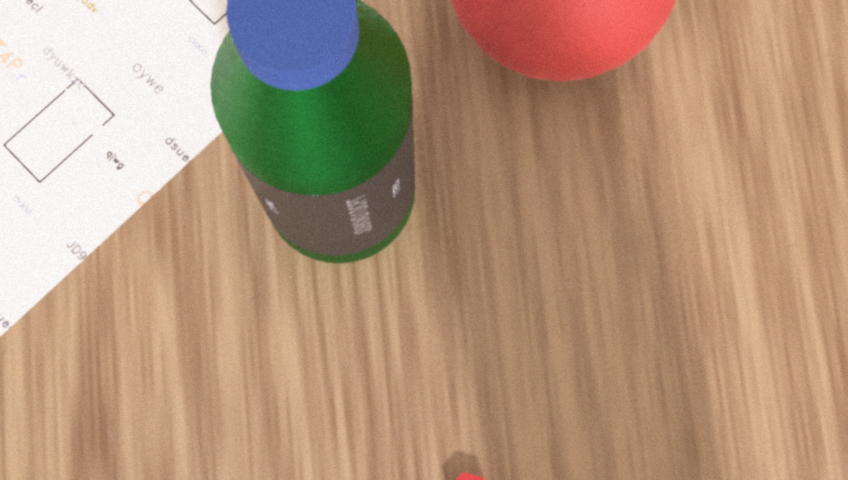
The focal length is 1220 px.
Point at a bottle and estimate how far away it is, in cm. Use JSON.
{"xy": [319, 121], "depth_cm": 30.6}
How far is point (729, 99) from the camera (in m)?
0.448
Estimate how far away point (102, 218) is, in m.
0.438
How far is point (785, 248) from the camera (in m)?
0.436
